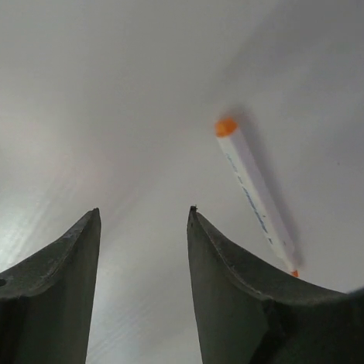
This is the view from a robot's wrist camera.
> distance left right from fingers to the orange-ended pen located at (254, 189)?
6.5 centimeters right
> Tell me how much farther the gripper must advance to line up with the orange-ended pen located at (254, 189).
3.8 centimeters
